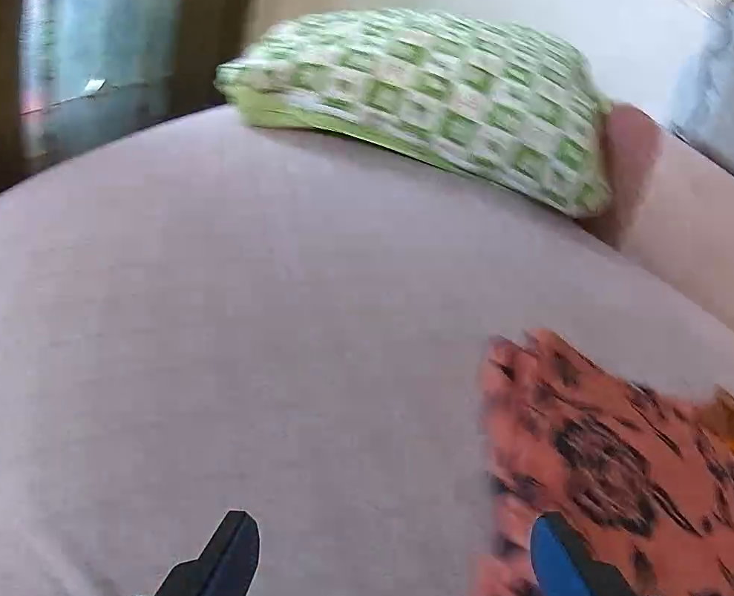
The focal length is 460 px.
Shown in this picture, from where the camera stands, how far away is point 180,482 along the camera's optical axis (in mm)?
190

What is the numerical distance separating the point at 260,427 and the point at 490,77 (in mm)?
494

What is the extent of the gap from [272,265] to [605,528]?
0.285 metres

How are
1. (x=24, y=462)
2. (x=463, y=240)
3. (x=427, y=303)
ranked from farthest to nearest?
(x=463, y=240) → (x=427, y=303) → (x=24, y=462)

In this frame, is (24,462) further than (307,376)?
No

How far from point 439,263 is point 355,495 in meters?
0.248

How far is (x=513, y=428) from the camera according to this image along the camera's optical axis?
243 millimetres

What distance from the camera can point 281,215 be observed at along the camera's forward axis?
40.9 centimetres

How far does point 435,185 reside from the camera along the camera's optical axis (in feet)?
1.832

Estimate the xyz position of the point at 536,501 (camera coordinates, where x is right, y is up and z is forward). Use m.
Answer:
(0.085, -0.098, 0.199)

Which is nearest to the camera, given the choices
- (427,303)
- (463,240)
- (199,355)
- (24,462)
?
(24,462)

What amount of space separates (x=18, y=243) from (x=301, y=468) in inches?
12.83

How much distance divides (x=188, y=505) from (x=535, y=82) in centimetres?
58.1

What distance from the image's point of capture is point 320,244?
38.2 centimetres

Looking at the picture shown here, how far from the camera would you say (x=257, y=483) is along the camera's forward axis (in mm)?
198

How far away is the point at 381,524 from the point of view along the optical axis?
19.4 cm

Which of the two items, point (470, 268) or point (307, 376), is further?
point (470, 268)

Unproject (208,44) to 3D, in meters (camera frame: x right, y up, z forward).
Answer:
(-0.385, 0.645, 0.960)

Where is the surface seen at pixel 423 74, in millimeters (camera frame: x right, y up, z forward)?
(63, 278, 511)

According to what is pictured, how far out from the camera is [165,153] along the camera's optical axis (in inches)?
19.48

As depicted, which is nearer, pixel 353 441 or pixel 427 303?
pixel 353 441

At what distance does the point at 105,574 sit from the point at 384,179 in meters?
0.483

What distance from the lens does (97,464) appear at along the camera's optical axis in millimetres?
186
